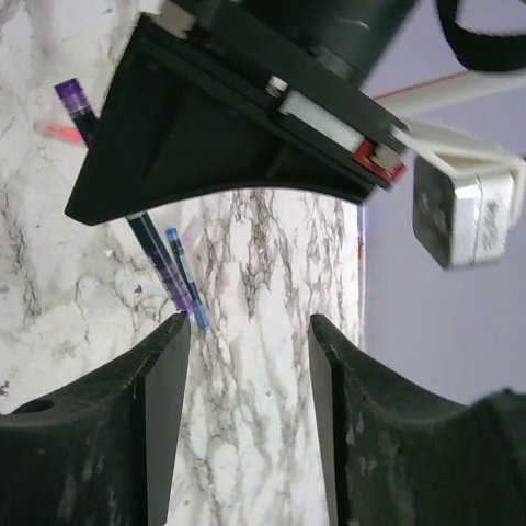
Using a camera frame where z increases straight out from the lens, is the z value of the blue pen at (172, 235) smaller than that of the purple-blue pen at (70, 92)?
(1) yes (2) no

2

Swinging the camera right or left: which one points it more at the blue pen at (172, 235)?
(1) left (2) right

1

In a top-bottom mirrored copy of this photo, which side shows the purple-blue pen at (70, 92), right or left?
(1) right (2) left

2

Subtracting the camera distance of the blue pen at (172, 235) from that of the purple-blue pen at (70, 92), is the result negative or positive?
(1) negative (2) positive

1

